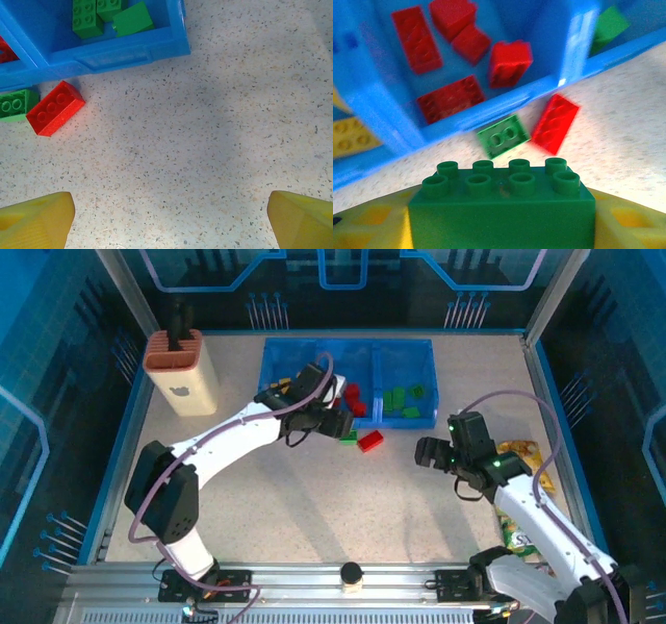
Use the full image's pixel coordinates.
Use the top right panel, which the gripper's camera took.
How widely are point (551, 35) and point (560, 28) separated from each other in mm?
14

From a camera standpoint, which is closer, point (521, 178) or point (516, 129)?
point (521, 178)

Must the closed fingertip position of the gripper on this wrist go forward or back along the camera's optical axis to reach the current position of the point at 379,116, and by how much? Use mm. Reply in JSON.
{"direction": "forward", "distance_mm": 30}

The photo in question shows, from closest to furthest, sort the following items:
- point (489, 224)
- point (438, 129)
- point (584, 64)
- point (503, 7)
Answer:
point (489, 224), point (438, 129), point (584, 64), point (503, 7)

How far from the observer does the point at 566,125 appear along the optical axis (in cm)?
22.1

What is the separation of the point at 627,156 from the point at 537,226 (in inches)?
9.36

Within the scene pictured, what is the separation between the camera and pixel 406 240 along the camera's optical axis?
68mm

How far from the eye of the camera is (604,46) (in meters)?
0.262

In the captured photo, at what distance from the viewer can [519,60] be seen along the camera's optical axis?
0.175 m

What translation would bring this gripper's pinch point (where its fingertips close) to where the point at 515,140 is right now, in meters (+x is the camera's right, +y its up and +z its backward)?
(0.015, 0.017, -0.120)

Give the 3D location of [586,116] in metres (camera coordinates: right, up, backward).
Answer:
(0.108, 0.010, -0.251)

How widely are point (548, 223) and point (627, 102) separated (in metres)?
0.255

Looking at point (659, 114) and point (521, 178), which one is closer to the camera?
point (521, 178)

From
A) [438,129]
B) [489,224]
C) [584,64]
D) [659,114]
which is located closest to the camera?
[489,224]

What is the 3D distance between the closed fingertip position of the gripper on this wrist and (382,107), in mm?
88

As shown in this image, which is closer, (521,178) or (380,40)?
(521,178)

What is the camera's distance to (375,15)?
0.203 metres

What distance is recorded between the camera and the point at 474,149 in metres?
0.225

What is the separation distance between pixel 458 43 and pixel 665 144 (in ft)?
0.948

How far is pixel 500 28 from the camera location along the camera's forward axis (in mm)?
244

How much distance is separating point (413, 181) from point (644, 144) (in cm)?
28.2

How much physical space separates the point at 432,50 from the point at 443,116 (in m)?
0.071

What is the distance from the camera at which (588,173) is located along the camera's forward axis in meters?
0.241

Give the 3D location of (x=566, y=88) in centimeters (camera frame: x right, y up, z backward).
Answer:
(8.4, 4.5, -25.2)

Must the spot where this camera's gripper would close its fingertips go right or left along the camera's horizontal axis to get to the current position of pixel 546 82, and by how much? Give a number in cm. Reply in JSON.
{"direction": "right", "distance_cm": 4.2}

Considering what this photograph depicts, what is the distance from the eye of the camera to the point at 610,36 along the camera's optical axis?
23.1 centimetres

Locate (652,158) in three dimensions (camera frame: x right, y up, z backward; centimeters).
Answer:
(19.6, -4.3, -25.7)
